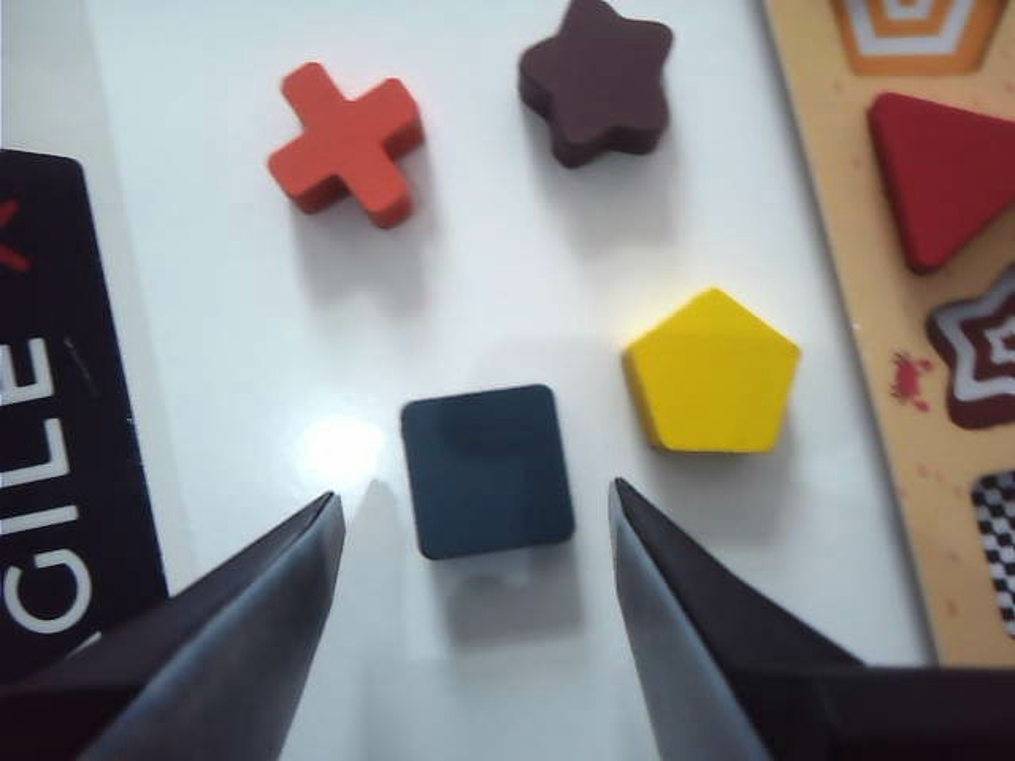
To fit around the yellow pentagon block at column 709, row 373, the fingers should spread 1.4 inches.
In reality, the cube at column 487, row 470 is 1.2 inches wide.
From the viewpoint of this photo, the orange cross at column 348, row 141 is 5.9 inches away.
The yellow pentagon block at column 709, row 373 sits 5.8 inches from the camera.
